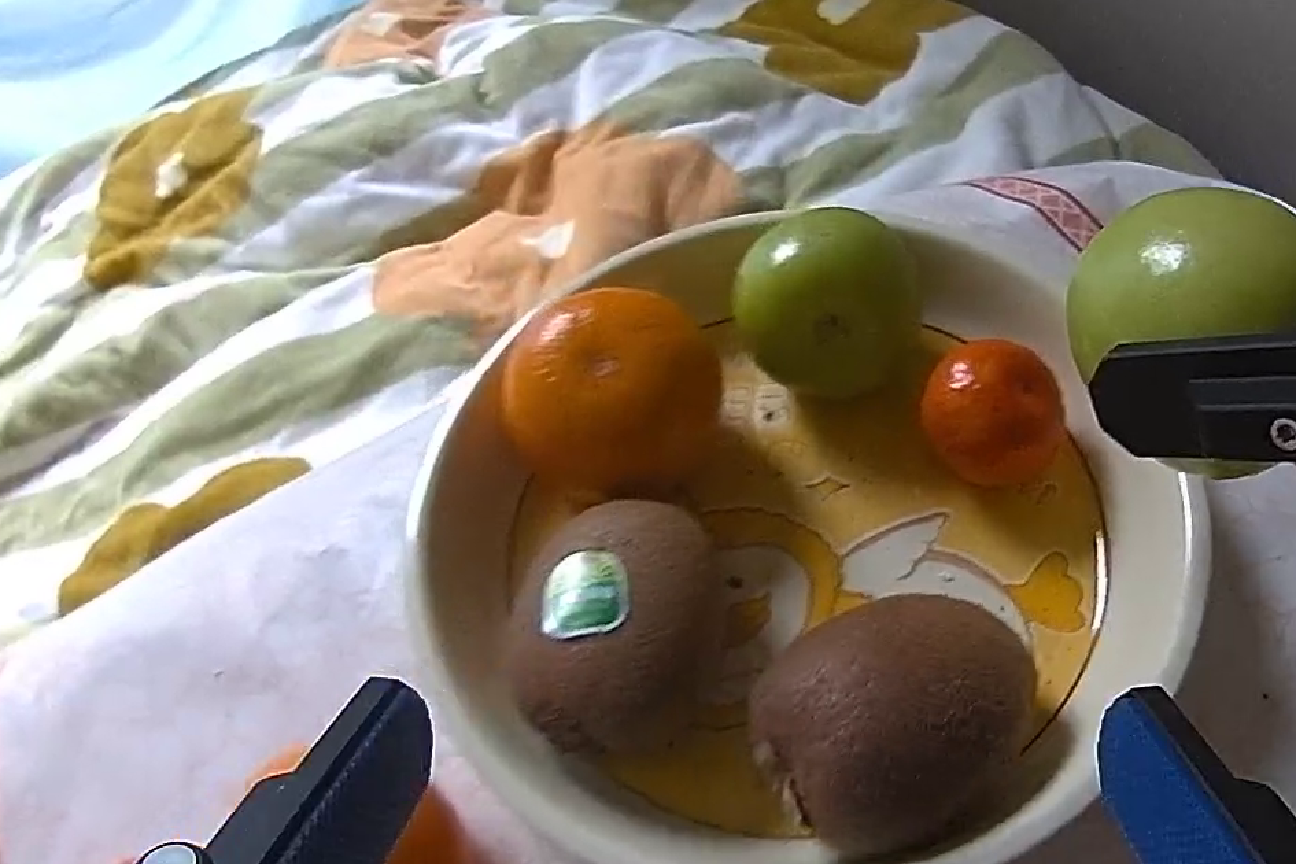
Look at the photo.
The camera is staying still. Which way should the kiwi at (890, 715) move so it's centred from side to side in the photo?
left

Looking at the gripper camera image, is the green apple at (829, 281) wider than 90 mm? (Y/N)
N

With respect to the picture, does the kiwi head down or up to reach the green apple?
up

